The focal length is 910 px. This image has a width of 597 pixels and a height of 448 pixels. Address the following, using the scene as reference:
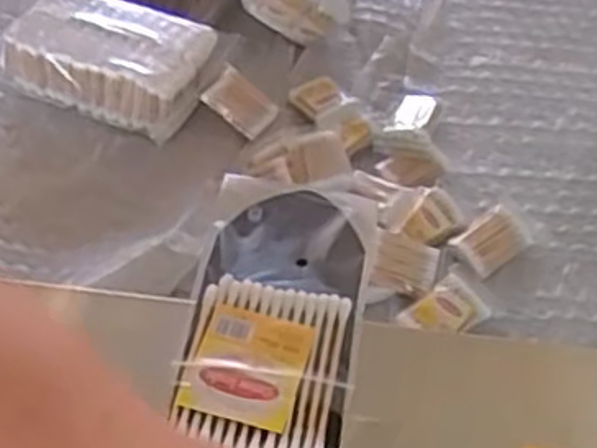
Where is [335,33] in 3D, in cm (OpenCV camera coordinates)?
(4.4, -22.5, 107.4)

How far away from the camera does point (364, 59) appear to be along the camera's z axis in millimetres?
1053

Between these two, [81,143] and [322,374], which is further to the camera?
[81,143]

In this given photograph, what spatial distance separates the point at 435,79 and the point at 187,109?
11.15 inches

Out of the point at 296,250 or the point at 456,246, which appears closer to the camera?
the point at 296,250

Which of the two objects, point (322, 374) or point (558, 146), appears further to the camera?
point (558, 146)

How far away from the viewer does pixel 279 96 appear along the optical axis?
1020 mm

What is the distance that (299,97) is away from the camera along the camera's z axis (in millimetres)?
1009

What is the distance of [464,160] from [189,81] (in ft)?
1.001

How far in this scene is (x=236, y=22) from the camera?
1.071m

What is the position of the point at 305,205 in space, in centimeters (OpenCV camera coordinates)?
(0.3, -0.8, 38.4)

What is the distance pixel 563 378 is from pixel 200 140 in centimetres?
67.5

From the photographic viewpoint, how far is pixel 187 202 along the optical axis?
3.097 feet

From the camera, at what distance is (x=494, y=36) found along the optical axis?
1069 millimetres

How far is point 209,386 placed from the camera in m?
0.331

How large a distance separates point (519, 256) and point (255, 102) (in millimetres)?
326

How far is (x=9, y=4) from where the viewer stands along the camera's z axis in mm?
1072

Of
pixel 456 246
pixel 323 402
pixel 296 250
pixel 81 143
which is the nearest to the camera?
pixel 323 402

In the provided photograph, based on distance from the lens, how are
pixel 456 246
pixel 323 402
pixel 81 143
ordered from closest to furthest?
pixel 323 402 → pixel 456 246 → pixel 81 143

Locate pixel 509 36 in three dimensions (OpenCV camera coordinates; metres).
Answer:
(0.251, -0.223, 1.068)

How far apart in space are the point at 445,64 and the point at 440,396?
766 millimetres

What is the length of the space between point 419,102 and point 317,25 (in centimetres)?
14.7

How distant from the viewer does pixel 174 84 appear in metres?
0.949
